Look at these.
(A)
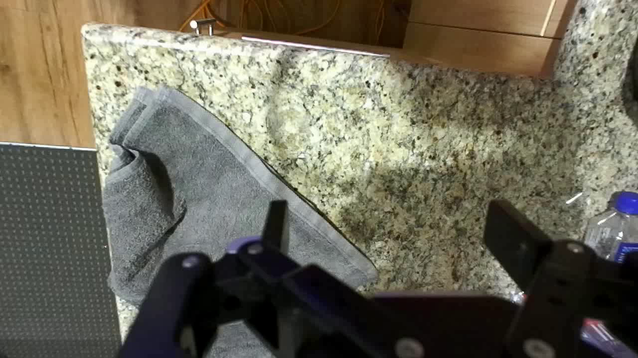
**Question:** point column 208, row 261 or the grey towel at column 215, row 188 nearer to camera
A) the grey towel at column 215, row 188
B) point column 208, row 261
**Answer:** B) point column 208, row 261

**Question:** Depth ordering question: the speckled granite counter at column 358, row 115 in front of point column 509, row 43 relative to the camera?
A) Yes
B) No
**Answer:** A) Yes

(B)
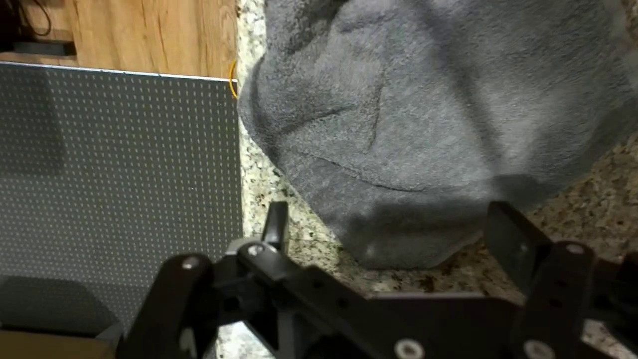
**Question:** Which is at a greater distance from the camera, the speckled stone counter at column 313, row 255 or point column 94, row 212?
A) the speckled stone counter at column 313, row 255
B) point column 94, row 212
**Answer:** B) point column 94, row 212

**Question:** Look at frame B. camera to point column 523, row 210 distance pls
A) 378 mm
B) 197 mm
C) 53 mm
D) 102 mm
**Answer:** A) 378 mm

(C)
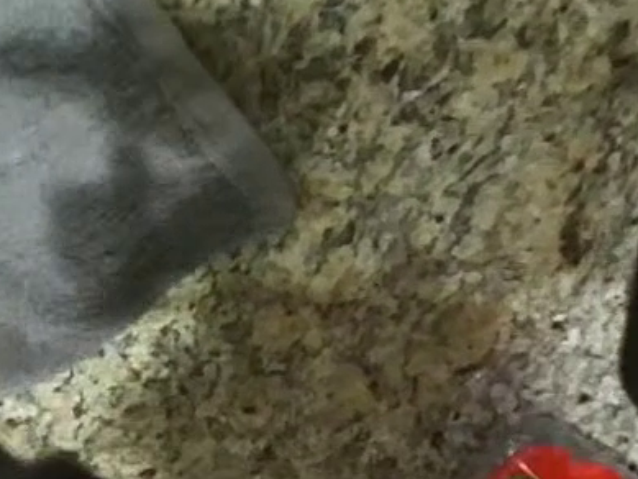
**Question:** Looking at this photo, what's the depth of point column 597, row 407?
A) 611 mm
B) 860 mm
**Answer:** A) 611 mm

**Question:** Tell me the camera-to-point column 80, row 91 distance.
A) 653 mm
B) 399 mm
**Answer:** B) 399 mm

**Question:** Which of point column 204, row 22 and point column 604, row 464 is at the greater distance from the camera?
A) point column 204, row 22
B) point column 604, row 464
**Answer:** B) point column 604, row 464

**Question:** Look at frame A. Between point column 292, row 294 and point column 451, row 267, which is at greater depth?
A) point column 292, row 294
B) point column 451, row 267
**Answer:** B) point column 451, row 267

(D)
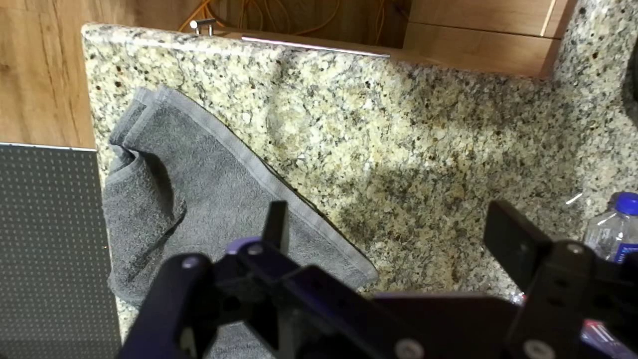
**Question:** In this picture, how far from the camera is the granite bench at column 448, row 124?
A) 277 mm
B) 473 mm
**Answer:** B) 473 mm

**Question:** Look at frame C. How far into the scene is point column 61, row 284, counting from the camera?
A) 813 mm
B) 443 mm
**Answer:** B) 443 mm

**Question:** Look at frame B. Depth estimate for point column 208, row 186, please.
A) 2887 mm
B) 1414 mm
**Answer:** B) 1414 mm

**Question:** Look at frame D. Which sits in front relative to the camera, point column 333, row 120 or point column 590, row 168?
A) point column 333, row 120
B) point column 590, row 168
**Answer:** A) point column 333, row 120

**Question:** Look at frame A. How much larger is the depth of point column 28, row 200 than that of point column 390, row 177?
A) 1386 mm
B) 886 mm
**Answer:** B) 886 mm

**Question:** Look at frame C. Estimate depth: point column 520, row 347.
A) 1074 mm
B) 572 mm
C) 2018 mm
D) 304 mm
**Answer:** B) 572 mm

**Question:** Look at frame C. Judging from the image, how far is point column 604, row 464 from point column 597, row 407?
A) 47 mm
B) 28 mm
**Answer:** B) 28 mm

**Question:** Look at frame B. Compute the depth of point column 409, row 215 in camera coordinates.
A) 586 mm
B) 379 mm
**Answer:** B) 379 mm

